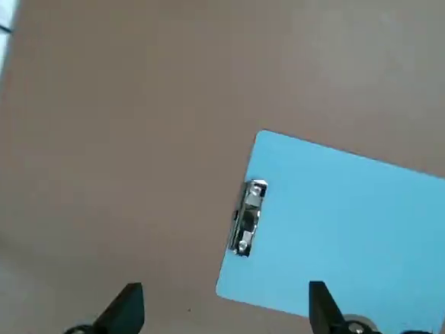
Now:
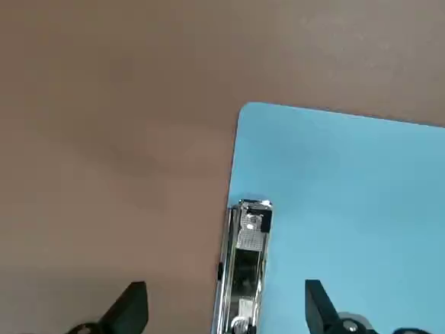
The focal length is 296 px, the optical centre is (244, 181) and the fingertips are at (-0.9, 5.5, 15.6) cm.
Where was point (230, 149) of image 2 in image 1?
[249, 149]
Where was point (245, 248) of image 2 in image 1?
[251, 204]
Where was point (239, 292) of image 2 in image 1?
[244, 227]
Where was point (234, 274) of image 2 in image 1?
[243, 217]
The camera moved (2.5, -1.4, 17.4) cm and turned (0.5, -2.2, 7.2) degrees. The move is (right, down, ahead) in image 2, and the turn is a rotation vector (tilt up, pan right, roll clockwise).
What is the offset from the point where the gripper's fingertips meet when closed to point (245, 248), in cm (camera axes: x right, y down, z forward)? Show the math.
Same point in image 1: (251, 204)
Lens distortion: small
Corrected for the turn = (251, 204) rotated by (-0.5, 2.2, -7.2) degrees = (265, 205)
Parallax in y = 205 - 248 = -43 px
Pixels from centre = 205 - 181 = 24 px
Depth = (focal length * move down - pixels from centre * move ahead) / parallax = (296 * (-1.4) - 24 * 17.4) / (-43) = (-414.4 - 417.6) / (-43) = -832 / (-43) = 19.3 cm
Right of the camera = (x - centre x) * depth / focal length = (245 - 244) * 19.3 / 296 = 0.1 cm
Down from the camera = (y - centre y) * depth / focal length = (248 - 181) * 19.3 / 296 = 4.4 cm
Offset = (right, down, depth) - fingertips = (0.1, 4.4, 19.3) - (-0.9, 5.5, 15.6) = (1.0, -1.1, 3.7) cm
Between the fingers? no
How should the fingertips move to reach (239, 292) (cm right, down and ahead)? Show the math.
Same point in image 1: (244, 227)
Lens distortion: small
Corrected for the turn = (244, 227) rotated by (-0.5, 2.2, -7.2) degrees = (261, 229)
Parallax in y = 229 - 292 = -63 px
Pixels from centre = 229 - 181 = 48 px
Depth = (focal length * move down - pixels from centre * move ahead) / parallax = (296 * (-1.4) - 48 * 17.4) / (-63) = (-414.4 - 835.2) / (-63) = -1249.6 / (-63) = 19.8 cm
Right of the camera = (x - centre x) * depth / focal length = (239 - 244) * 19.8 / 296 = -0.3 cm
Down from the camera = (y - centre y) * depth / focal length = (292 - 181) * 19.8 / 296 = 7.4 cm
Offset = (right, down, depth) - fingertips = (-0.3, 7.4, 19.8) - (-0.9, 5.5, 15.6) = (0.6, 1.9, 4.2) cm
Between the fingers? no
